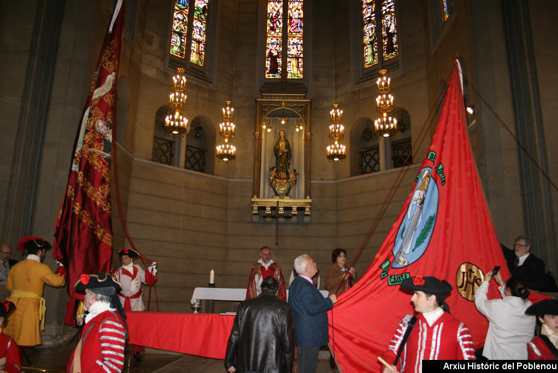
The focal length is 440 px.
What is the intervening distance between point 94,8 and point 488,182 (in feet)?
27.7

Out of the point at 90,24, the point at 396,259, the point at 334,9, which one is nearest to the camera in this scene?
the point at 396,259

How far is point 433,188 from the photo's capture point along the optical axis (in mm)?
4617

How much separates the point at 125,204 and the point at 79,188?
17.4ft

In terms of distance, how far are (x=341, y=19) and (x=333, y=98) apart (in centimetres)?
274

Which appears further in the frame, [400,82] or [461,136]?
[400,82]

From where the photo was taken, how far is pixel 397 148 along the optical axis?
43.2 ft

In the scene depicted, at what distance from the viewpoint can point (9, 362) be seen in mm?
3294

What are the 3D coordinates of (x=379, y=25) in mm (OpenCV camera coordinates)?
(3152, -5016, 13685)

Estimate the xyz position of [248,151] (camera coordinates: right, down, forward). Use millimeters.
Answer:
(-941, -1076, 13570)

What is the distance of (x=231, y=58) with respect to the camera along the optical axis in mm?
14325

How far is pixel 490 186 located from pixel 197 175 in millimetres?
7963

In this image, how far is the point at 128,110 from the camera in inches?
459

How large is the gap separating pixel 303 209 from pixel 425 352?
32.6ft

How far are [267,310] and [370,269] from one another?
136 cm

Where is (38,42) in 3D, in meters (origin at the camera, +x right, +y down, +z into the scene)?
(-4.63, -2.77, 8.42)

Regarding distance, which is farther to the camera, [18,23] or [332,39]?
[332,39]

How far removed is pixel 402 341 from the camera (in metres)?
2.80

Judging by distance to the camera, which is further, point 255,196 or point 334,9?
point 334,9

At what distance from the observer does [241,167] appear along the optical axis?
13476 mm

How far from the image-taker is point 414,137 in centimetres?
1209

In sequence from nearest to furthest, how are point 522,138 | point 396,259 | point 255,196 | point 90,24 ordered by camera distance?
point 396,259 → point 522,138 → point 90,24 → point 255,196

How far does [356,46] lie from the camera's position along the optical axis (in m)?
13.9
